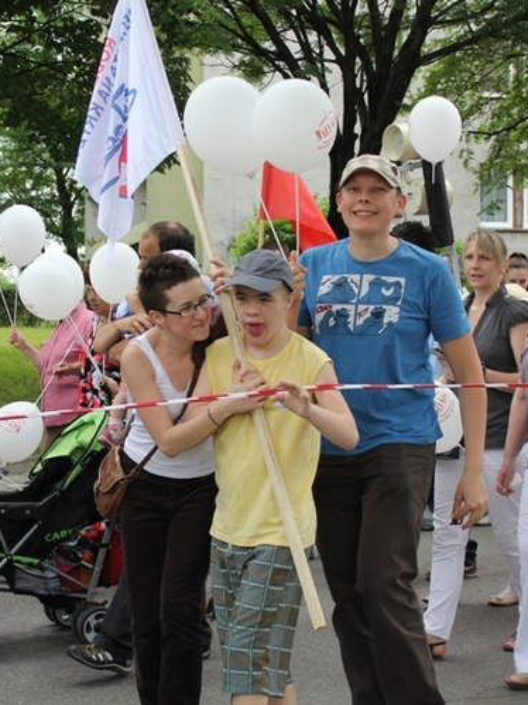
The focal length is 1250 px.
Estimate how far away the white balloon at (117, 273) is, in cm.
668.4
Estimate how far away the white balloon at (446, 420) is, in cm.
661.7
